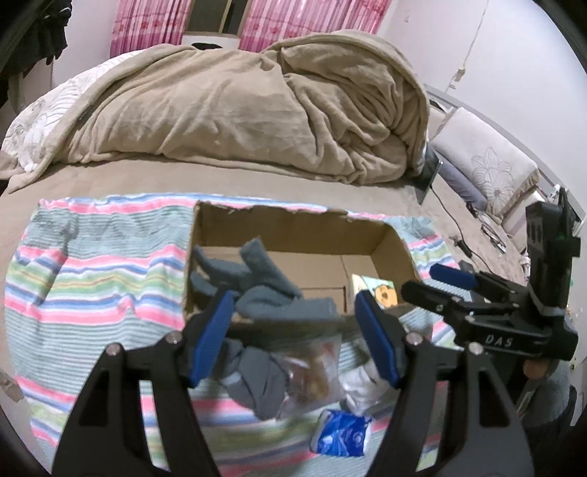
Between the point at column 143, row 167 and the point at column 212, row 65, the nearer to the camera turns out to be the point at column 143, row 167.
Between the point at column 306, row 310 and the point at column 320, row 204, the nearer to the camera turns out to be the point at column 306, row 310.
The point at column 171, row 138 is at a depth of 36.0 cm.
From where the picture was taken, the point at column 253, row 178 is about 44.1 cm away.
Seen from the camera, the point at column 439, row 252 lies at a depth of 40.9 cm.
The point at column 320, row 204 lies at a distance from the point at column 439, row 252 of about 28.0 cm.
